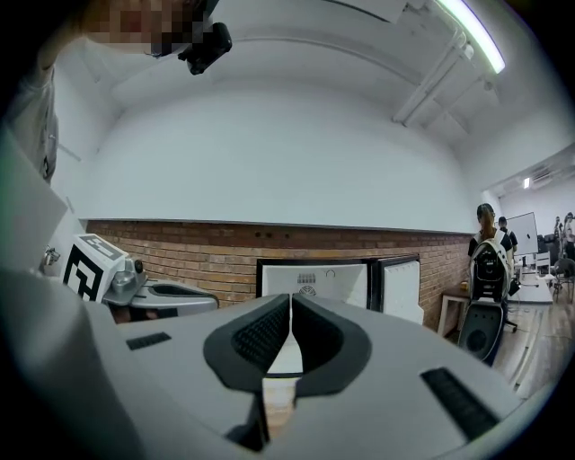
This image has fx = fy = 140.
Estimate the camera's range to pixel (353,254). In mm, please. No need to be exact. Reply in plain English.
From the viewpoint of this photo, pixel (353,254) is 906 millimeters away.

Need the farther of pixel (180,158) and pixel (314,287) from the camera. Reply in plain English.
Of the two, pixel (180,158) and pixel (314,287), the farther is pixel (180,158).

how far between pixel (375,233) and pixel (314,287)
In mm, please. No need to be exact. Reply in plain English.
The real-world distance between pixel (375,233) and pixel (314,287) is approximately 681 millimeters.

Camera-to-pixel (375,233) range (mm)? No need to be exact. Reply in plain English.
Measured from the camera, pixel (375,233) is 949 millimeters away.

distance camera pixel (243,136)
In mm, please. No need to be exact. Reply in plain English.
In camera coordinates, pixel (243,136) has a depth of 849 millimeters.

